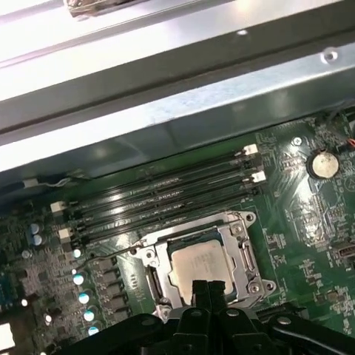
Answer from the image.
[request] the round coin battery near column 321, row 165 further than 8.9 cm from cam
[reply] yes
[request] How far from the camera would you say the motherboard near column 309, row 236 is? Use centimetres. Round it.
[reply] Maybe 22 cm.
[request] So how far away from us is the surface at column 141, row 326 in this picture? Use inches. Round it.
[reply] Roughly 4 in.
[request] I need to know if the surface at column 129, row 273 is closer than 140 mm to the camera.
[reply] no
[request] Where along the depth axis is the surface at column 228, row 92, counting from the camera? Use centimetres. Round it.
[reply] Approximately 8 cm.
